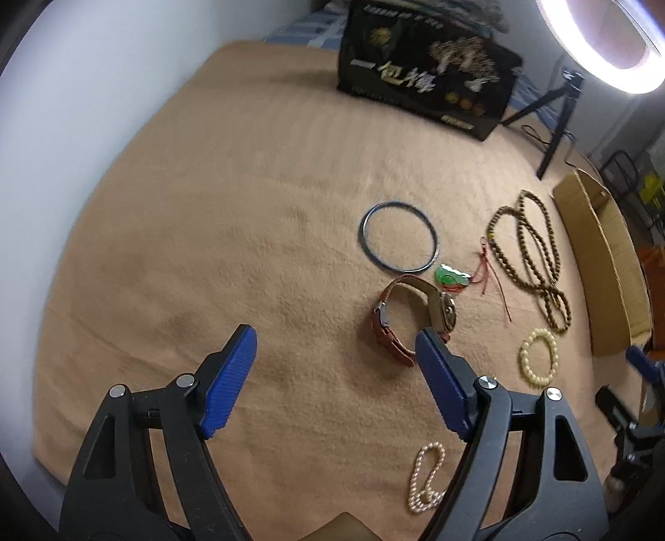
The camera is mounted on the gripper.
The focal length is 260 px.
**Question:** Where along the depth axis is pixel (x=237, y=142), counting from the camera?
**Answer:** ~9.3 in.

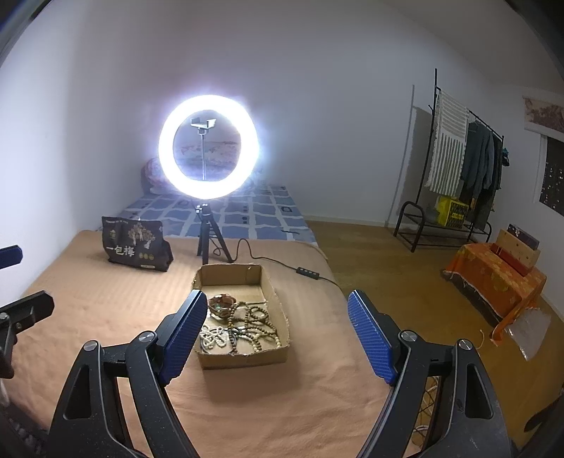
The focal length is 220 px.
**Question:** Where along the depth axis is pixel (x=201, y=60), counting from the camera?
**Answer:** ~48.7 in.

